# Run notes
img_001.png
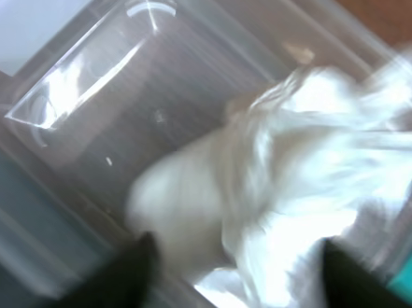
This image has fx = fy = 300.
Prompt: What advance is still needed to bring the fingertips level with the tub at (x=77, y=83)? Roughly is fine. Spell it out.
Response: sixteen centimetres

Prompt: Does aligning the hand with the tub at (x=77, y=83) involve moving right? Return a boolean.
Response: false

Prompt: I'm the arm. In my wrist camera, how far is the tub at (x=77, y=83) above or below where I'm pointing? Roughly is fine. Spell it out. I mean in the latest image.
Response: up one centimetre

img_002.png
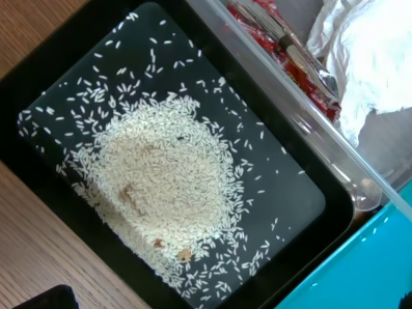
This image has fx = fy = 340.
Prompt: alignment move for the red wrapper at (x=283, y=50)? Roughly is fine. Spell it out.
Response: right three centimetres and up five centimetres

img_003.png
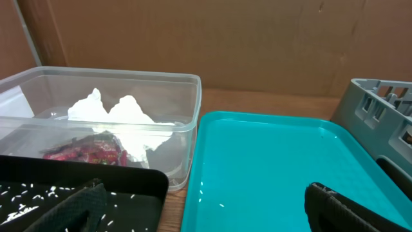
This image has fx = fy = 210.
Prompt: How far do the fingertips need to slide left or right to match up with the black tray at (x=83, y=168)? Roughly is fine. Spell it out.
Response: left sixteen centimetres

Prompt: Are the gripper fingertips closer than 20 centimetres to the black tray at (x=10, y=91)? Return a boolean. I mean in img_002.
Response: false

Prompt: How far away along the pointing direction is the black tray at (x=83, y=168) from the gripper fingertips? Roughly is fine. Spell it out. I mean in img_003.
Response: fourteen centimetres

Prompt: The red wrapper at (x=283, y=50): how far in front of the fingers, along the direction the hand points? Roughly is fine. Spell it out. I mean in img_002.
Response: twenty-one centimetres

